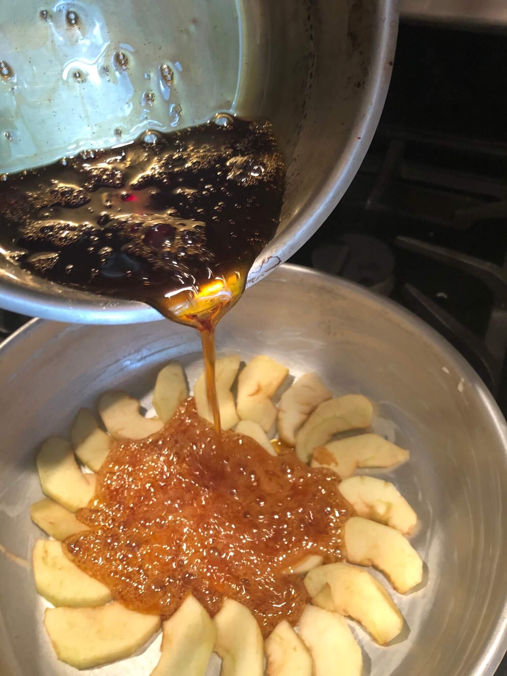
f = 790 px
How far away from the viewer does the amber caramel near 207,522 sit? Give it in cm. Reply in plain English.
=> 52.2 cm.
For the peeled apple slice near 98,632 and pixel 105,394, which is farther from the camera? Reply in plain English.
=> My answer is pixel 105,394.
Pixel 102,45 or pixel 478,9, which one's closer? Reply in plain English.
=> Pixel 102,45 is nearer.
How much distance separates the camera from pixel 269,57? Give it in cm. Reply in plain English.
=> That's 44.8 cm.
